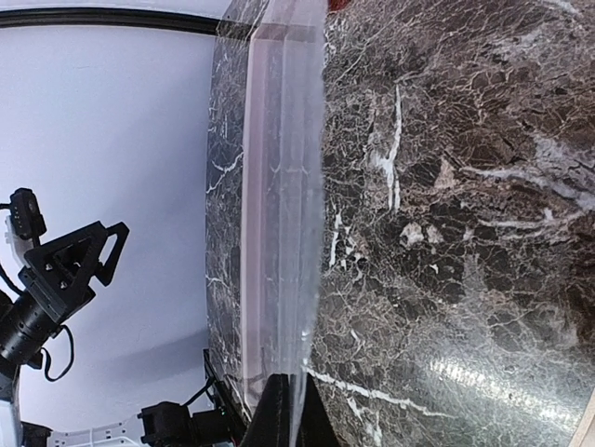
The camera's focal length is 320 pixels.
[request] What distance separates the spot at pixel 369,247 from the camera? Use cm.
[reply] Maybe 18.8 centimetres.
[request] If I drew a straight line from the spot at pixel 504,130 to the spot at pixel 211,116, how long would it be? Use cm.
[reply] Roughly 52.9 centimetres.
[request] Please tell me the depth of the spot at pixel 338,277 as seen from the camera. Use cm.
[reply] Somewhere near 21.6 centimetres.
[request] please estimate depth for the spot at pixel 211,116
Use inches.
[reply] Roughly 21.9 inches.
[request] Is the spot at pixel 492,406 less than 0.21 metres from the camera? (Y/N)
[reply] Y
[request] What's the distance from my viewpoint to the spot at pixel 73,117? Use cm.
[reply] 50.1 centimetres.
